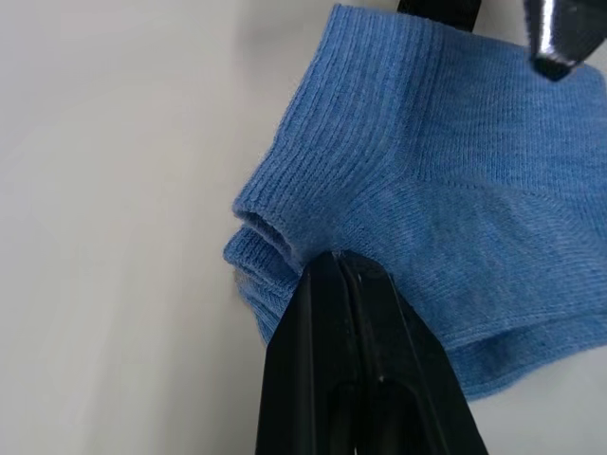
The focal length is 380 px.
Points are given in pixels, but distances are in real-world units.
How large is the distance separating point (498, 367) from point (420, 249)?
34 mm

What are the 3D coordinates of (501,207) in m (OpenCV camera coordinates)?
(0.052, -0.005, 0.097)

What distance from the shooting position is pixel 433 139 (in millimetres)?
104

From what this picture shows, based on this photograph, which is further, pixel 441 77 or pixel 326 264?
pixel 441 77

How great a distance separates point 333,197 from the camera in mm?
90

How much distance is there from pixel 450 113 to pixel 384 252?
0.048m

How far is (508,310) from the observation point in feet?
0.277

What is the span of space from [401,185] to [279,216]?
3.6 centimetres

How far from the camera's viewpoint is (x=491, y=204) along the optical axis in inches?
3.83

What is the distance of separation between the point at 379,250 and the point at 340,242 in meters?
0.010

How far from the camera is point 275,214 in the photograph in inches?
3.18

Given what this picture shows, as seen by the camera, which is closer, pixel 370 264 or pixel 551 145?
pixel 370 264

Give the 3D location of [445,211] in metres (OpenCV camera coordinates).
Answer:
(0.037, -0.004, 0.097)

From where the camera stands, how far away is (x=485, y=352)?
0.091 meters

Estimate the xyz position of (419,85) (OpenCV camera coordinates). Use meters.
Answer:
(0.033, -0.040, 0.105)

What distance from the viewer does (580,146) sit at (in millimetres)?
108

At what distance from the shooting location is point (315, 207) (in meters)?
0.087

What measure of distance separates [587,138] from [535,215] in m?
0.035

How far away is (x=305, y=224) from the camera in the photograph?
0.085m

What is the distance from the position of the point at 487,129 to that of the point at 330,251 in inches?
2.51
